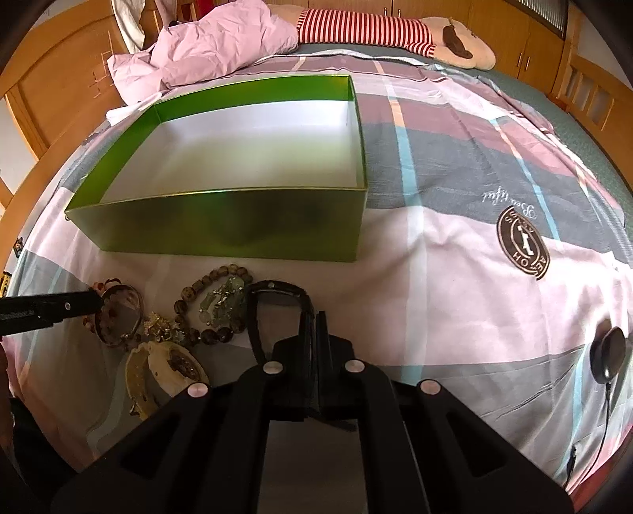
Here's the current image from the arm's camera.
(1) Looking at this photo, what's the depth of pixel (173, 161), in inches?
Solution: 10.5 in
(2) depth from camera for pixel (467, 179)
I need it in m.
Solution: 0.219 m
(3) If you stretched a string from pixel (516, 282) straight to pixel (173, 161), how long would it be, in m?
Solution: 0.404 m
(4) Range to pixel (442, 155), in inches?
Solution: 9.5 in
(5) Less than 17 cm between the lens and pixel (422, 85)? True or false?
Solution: False
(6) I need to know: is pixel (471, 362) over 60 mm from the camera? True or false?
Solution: True
